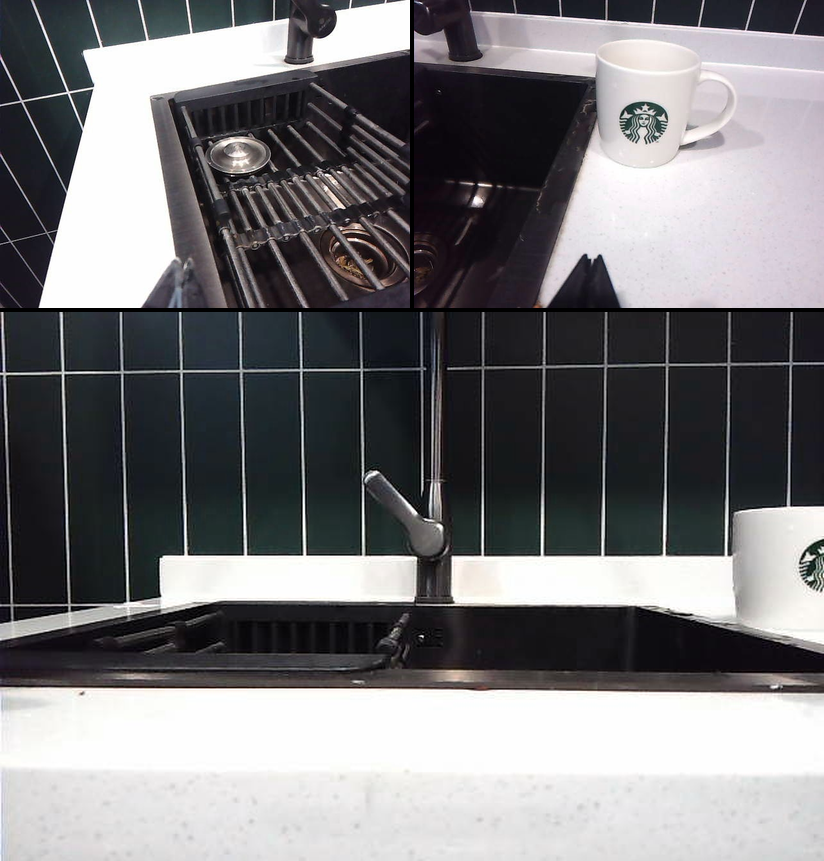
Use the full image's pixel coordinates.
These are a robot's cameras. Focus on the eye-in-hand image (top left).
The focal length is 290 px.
<question>How far from the drain at pixel column 356, row 253 is the slotted black rack at pixel column 288, row 212?
a. 43mm b. 72mm</question>
<answer>b.</answer>
<question>Work out which of the round metal stopper at pixel column 238, row 154 and the slotted black rack at pixel column 288, row 212 is closer to the camera.
a. the round metal stopper b. the slotted black rack</question>
<answer>b.</answer>
<question>Quick one: depth of the drain at pixel column 356, row 253?
a. 128mm b. 183mm c. 89mm d. 261mm</question>
<answer>d.</answer>
<question>Let me know the depth of pixel column 225, row 167.
a. 364mm b. 683mm c. 194mm</question>
<answer>a.</answer>
<question>What's the distance to pixel column 247, row 198 from the camera position?
a. 332mm b. 123mm c. 202mm d. 547mm</question>
<answer>a.</answer>
